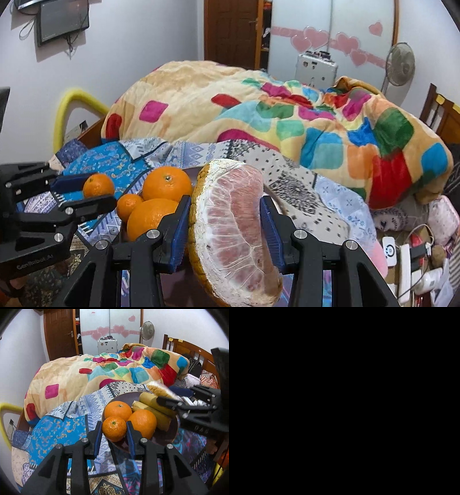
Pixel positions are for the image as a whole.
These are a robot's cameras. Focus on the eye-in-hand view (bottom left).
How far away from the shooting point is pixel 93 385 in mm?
372

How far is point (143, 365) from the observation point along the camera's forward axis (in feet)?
1.960

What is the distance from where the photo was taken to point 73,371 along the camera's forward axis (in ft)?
1.565

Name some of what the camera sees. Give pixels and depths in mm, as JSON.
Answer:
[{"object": "patterned blue cloth", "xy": [57, 430], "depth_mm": 189}, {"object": "plate", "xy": [174, 435], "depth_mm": 156}, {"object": "patchwork blanket", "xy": [114, 372], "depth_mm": 501}]

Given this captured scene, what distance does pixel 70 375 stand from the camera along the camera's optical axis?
17.08 inches

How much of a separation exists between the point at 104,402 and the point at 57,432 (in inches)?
8.15

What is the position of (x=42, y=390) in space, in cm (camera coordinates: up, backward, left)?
(6.1, -37.5, 41.3)

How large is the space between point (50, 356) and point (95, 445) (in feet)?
9.030

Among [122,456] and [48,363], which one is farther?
[48,363]

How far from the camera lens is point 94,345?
1.550m

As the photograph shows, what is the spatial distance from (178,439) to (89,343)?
6.519 feet

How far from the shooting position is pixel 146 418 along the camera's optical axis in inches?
5.53

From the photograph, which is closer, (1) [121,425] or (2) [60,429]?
(1) [121,425]

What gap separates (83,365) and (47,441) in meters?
0.532

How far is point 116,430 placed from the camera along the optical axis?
102 millimetres

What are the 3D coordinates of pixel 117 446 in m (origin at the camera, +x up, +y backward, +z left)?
(-0.086, -0.149, -0.005)

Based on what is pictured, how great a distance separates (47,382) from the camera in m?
0.399

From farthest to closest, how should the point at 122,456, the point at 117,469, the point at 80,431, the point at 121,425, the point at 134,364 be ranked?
the point at 134,364, the point at 80,431, the point at 122,456, the point at 117,469, the point at 121,425
